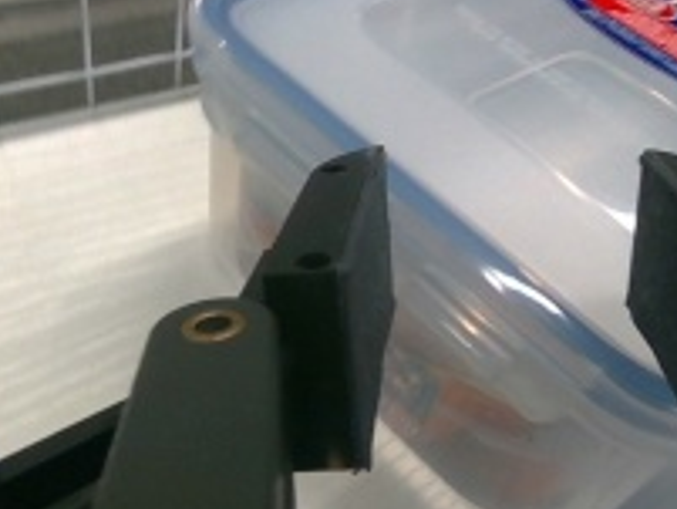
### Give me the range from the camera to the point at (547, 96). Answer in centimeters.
The depth is 21.0 centimeters.

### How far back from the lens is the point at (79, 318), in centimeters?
About 40.5 centimeters.

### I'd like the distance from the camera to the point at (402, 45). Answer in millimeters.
Approximately 213 millimeters.

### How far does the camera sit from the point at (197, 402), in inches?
Close to 2.6 inches.

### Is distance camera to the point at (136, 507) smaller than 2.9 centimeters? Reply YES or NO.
NO.

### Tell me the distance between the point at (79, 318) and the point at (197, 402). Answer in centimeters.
About 35.8 centimeters, straight-line.

